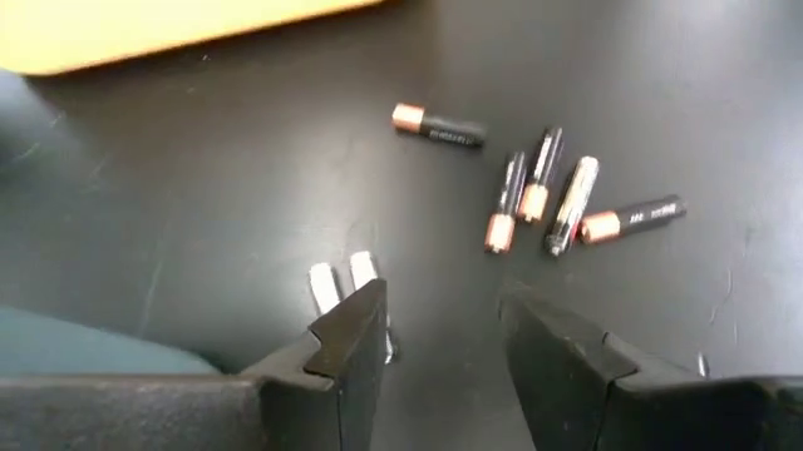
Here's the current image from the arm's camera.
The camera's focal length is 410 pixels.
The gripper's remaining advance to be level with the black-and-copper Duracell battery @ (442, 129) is 9.2 cm.
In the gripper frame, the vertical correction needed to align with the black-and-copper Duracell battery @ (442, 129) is 3.6 cm up.
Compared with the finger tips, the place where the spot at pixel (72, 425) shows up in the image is lower.
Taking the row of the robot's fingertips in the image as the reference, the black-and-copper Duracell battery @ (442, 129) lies above it.
